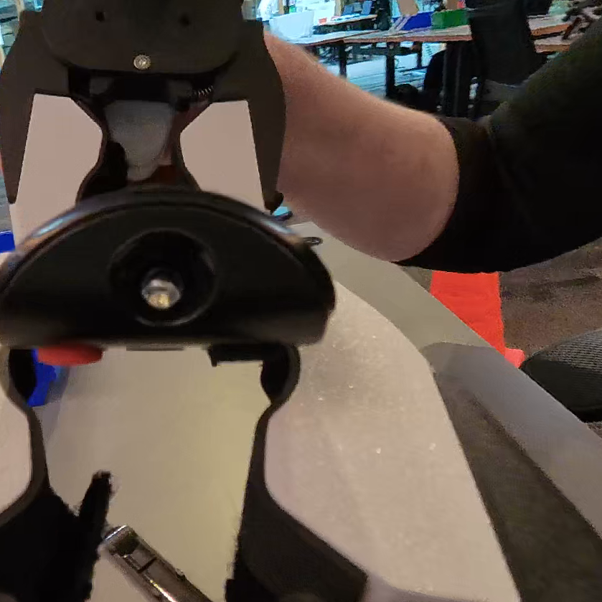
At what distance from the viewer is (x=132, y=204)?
71mm

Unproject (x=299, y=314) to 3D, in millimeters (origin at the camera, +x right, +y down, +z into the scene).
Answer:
(-1, 2, 84)

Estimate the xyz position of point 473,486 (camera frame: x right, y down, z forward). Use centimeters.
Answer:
(2.0, 2.3, 8.0)

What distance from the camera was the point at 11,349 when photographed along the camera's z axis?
8.8 centimetres

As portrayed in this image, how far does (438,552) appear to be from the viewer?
7.1cm

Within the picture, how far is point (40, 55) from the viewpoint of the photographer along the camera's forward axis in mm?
188

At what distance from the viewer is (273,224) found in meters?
0.079

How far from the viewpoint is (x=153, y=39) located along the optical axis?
0.197 metres

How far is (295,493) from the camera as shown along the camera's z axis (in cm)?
7.3

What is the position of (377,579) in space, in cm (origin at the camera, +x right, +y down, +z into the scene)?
(0.7, 3.0, 6.6)

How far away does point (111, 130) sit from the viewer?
0.213m

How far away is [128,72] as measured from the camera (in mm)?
194
